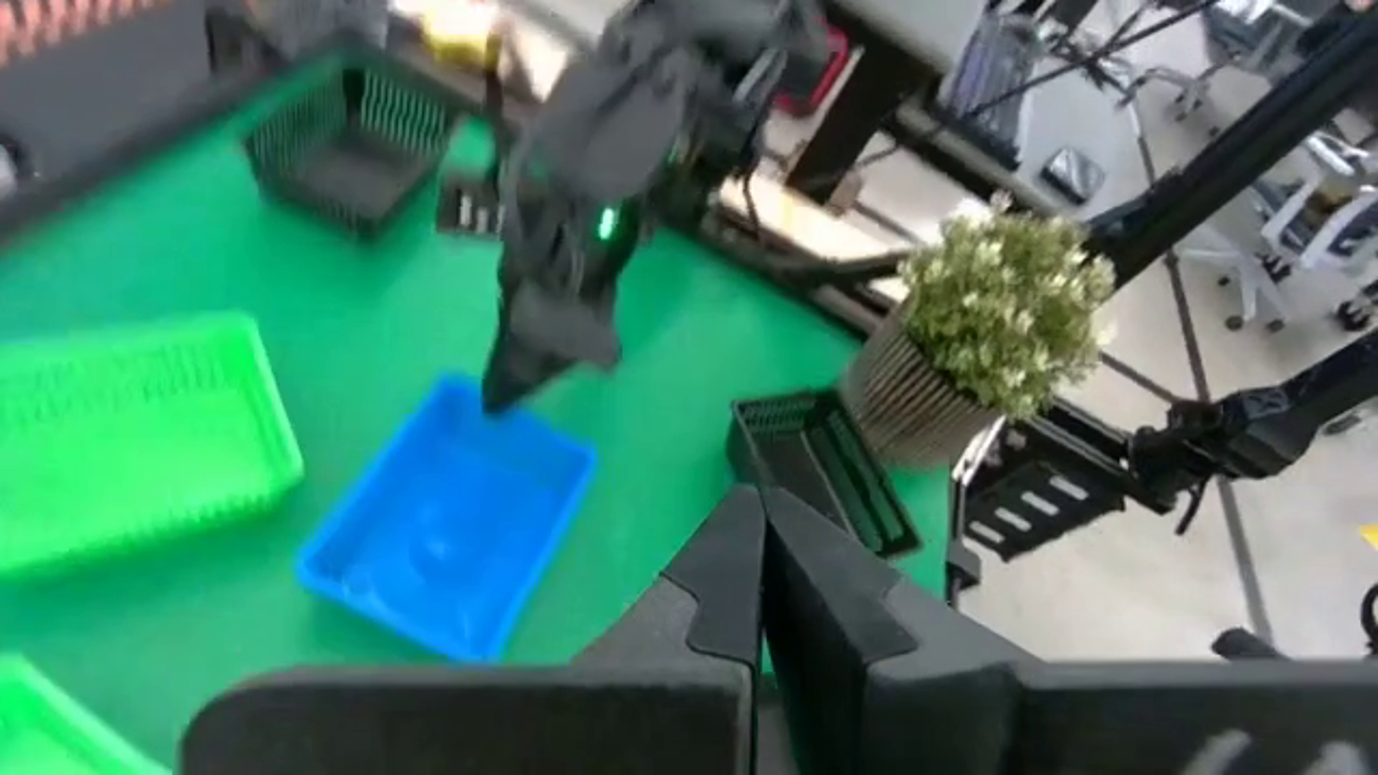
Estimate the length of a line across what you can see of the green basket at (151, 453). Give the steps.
Real size ≈ 12.1 cm
Opposite edges: (123, 330), (154, 541)
Apparent size = √((154 − 123)² + (541 − 330)²) = 213 px
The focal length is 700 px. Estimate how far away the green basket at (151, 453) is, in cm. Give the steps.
Depth = focal length × real size ÷ apparent size = 700 × 12.1 ÷ 213 = 39.8 cm
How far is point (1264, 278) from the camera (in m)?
3.755
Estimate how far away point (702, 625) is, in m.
0.062
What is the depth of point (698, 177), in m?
0.687
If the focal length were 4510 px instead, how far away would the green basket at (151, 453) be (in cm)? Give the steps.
Depth = focal length × real size ÷ apparent size = 4510 × 12.1 ÷ 213 = 256.2 cm
